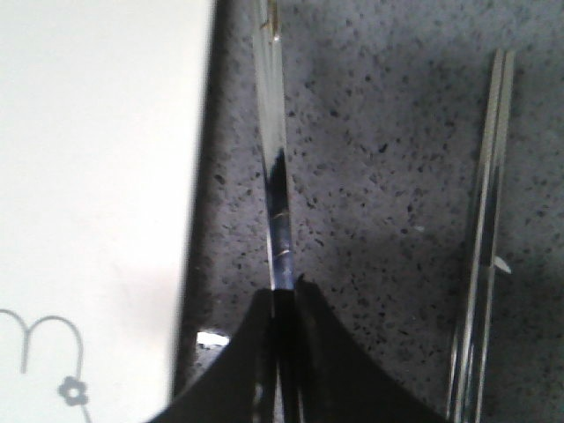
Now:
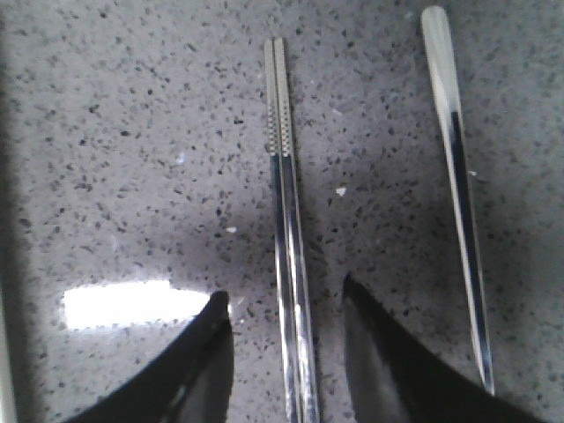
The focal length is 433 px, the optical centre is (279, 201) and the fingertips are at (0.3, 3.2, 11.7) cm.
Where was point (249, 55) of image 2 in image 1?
[475, 62]
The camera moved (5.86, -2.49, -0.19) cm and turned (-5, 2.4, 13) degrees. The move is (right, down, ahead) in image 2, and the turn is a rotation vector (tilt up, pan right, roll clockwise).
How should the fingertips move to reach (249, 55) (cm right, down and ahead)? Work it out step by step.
Same point in image 1: (475, 62)
Lens distortion: small
Corrected for the turn = (475, 62) rotated by (5, -2.4, -13) degrees = (419, -18)
Parallax in x = 419 − 249 = 170 px
Pixels from centre = 419 − 279 = 140 px
Depth = (focal length × move right − pixels from centre × move ahead) ÷ parallax = (433 × 5.86 − 140 × (-0.19)) ÷ 170 = (2537.38 − (-26.6)) ÷ 170 = 2563.98 ÷ 170 = 15.1 cm
Right of the camera = (x − centre x) × depth ÷ focal length = (249 − 279) × 15.1 ÷ 433 = -1.0 cm
Down from the camera = (y − centre y) × depth ÷ focal length = (55 − 201) × 15.1 ÷ 433 = -5.1 cm
Offset = (right, down, depth) − fingertips = (-1.0, -5.1, 15.1) − (0.3, 3.2, 11.7) = (-1.3, -8.3, 3.4) cm
Between the fingers? no
